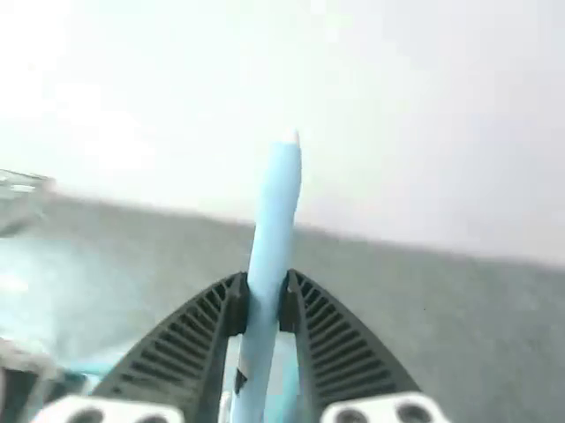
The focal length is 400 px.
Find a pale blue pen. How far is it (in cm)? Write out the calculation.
Pixel: (269, 262)
Edges: (248, 275), (282, 280)
Size in pixels = √((282 - 248)² + (280 - 275)²) = 34 px
True size ≈ 1.1 cm
Distance = focal length · true size / size in pixels = 400 · 1.1 / 34 = 12.9 cm
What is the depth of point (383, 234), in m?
0.50
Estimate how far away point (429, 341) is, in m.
0.39
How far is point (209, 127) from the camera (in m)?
0.47
